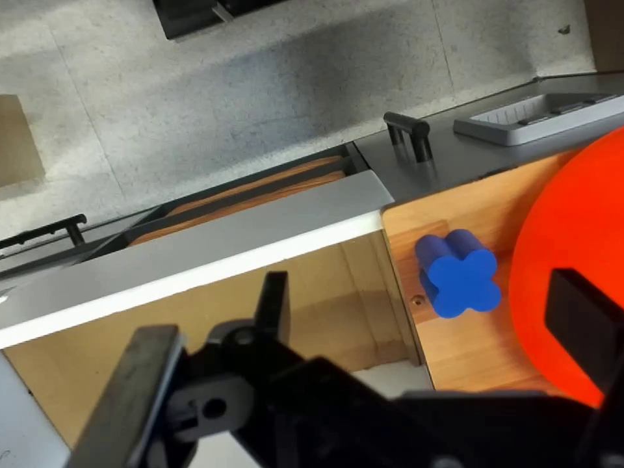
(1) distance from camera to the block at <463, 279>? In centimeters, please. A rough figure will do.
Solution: 26 cm.
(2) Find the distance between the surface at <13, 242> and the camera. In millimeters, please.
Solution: 780 mm.
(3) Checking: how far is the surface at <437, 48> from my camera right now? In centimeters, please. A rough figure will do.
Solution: 83 cm.
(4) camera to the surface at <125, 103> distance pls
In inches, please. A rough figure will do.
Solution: 34 in.
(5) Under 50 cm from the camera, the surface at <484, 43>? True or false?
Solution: False.
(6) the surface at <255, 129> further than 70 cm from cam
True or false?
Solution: True.
